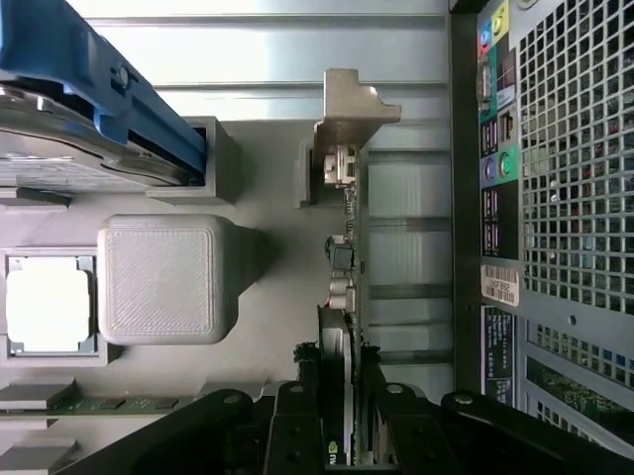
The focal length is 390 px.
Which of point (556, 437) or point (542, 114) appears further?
point (542, 114)

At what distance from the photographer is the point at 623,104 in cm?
11.6

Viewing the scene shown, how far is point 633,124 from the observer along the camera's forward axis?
113 mm

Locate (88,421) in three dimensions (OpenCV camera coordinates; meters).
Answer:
(-0.129, 0.102, 0.219)

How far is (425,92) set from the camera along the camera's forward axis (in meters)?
0.224

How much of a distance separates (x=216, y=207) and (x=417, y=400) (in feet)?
0.516

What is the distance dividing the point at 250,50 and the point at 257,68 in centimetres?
1.1

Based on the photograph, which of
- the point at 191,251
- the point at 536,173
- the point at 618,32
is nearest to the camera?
the point at 191,251

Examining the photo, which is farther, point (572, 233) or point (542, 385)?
point (542, 385)

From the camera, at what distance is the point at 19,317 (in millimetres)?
203

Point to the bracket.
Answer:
(350,110)

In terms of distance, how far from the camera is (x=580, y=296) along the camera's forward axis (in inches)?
5.39

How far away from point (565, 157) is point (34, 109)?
16.5cm

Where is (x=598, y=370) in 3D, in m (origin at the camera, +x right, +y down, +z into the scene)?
(0.099, 0.045, 0.136)

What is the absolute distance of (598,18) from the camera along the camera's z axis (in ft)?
0.412

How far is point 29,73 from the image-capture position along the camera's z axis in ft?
0.224

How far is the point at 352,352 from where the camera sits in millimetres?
138

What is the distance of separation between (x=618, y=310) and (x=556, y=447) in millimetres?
64
